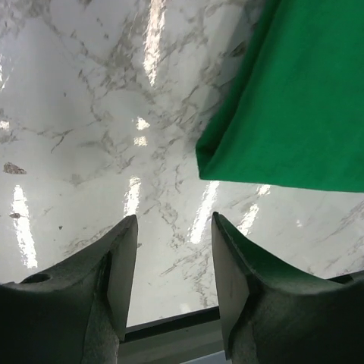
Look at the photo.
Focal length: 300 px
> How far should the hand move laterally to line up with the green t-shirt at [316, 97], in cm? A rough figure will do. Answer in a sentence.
Measured left/right from the fingertips, the green t-shirt at [316, 97] sits 7 cm to the right.
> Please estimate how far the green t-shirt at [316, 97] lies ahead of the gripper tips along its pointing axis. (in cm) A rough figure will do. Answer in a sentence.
Counting only the direction the gripper points, the green t-shirt at [316, 97] is ahead of the jaw tips by 5 cm.
